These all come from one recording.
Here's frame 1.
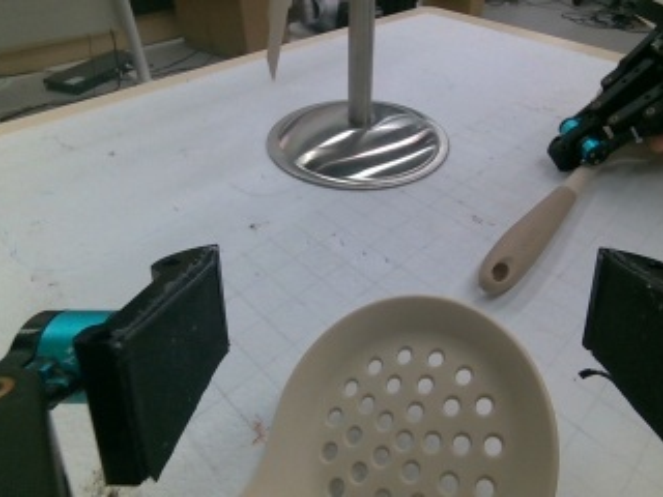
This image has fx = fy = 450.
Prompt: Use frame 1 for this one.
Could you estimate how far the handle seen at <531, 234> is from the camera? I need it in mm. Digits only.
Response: 255

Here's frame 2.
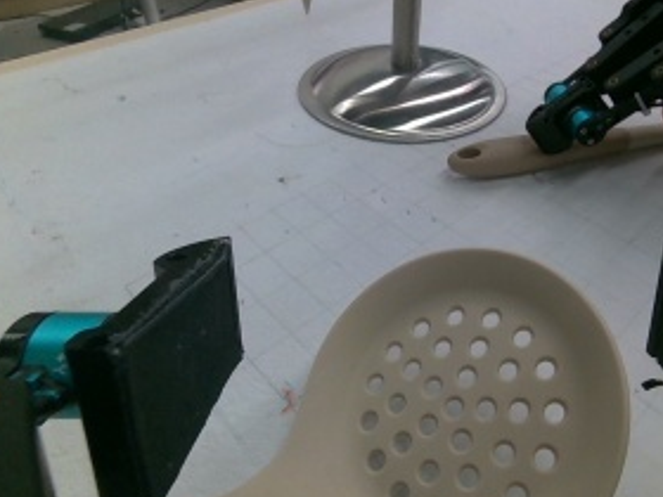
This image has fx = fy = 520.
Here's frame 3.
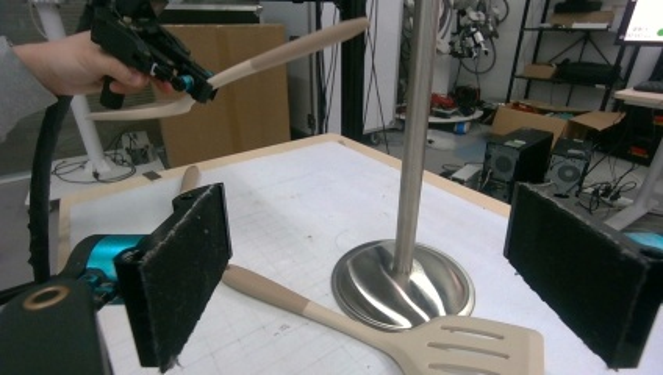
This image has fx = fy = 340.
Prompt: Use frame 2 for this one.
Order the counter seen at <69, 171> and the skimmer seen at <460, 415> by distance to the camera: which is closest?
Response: skimmer

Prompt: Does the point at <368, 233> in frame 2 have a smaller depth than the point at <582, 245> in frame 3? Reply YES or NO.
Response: NO

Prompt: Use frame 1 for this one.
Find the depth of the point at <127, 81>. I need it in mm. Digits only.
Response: 2078

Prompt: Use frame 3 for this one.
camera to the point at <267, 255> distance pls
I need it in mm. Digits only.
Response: 409

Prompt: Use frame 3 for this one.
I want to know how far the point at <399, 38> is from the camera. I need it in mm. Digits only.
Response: 2396

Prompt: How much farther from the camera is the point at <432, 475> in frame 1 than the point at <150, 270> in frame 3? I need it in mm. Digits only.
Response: 83

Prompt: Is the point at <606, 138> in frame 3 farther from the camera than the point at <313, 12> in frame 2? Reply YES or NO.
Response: YES

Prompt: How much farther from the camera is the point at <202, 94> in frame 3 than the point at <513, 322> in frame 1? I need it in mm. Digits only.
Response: 131

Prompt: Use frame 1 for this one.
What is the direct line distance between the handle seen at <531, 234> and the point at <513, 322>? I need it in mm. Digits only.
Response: 57

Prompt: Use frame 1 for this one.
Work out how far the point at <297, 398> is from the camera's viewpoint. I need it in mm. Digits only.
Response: 181

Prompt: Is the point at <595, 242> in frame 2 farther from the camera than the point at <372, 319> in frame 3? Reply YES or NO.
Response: NO

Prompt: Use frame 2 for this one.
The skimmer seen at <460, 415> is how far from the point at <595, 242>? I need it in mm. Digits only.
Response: 140

